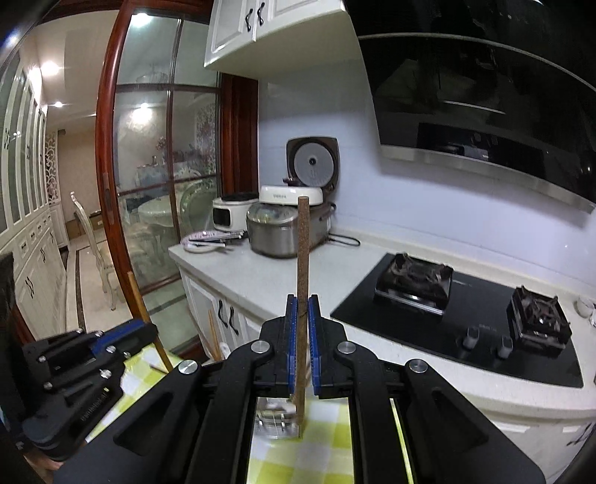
From where the picture was taken, the spot at (218, 194) is about 124.1 cm away.
Weighing the spot at (183, 229) against the spot at (337, 153) for camera distance, the nearer is the spot at (337, 153).
The difference in camera distance, the spot at (253, 209) minus the spot at (455, 126), is 32.7 cm.
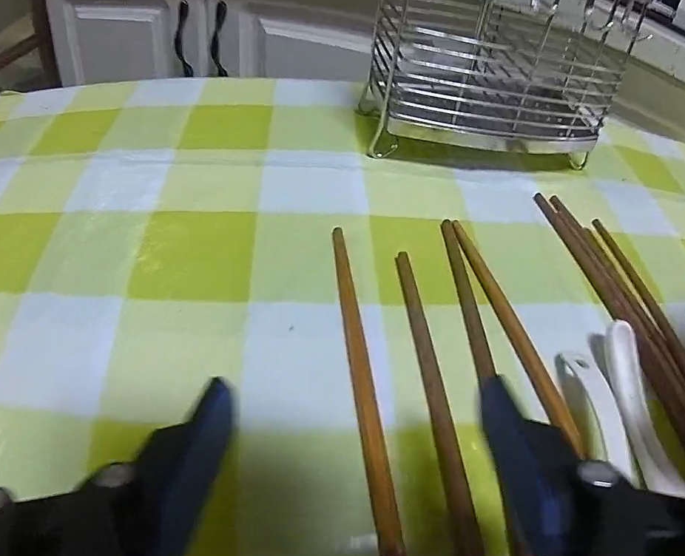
From where the picture was taken, the green-checked table at (63, 303) is about 18.0 cm away.
Weighing the spot at (644, 255) against the spot at (271, 425) for camera distance, the nearer is the spot at (271, 425).
The difference in camera distance, the spot at (416, 78) minus the spot at (373, 358), is 5.1 cm.
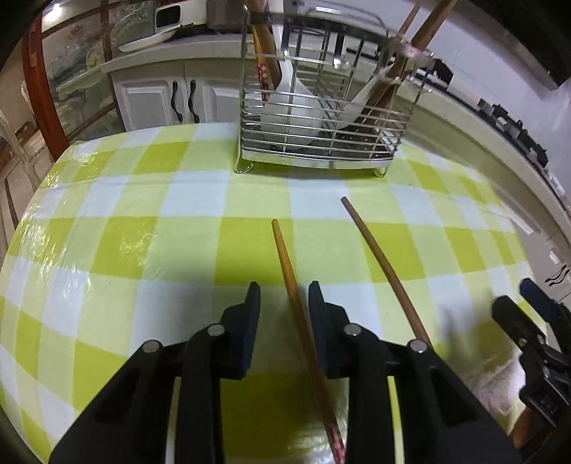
From where the picture was taken, the spot at (410, 133) is about 34.5 cm away.
Weighing the spot at (462, 335) against the spot at (468, 275) for camera distance, the nearer is the spot at (462, 335).
